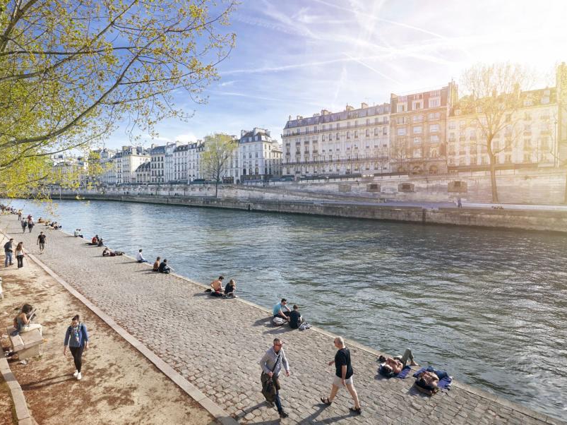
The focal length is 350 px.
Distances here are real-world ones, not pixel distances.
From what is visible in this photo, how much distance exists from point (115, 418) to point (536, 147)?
72387 millimetres

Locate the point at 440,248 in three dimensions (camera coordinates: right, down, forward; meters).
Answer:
(11.81, 2.69, 27.03)

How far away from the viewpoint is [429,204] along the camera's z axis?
48.2m

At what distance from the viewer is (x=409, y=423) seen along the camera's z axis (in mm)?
6700

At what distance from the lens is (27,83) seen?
23.8 ft

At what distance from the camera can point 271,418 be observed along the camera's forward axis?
660cm

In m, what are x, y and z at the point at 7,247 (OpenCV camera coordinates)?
(-15.21, 1.92, 18.53)

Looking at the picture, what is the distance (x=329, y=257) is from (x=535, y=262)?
12.5 meters

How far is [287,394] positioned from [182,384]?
2255 mm

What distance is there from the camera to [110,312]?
11.8 meters

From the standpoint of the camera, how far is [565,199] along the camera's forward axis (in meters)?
39.8

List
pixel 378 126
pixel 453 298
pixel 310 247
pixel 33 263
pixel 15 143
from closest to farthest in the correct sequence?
pixel 15 143
pixel 453 298
pixel 33 263
pixel 310 247
pixel 378 126

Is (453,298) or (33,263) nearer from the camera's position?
(453,298)

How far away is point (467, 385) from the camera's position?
26.5 ft

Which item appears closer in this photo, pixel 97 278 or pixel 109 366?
pixel 109 366

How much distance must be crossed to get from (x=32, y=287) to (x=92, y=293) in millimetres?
3018

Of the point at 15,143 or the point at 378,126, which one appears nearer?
the point at 15,143

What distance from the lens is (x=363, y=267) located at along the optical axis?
20878mm

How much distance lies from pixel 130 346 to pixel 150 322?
6.16 feet

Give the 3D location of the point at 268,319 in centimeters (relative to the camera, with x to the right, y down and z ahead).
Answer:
(-51, 359, 1173)

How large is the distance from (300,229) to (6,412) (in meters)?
32.8

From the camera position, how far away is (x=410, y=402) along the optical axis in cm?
739

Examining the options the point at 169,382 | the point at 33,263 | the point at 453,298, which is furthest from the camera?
the point at 33,263
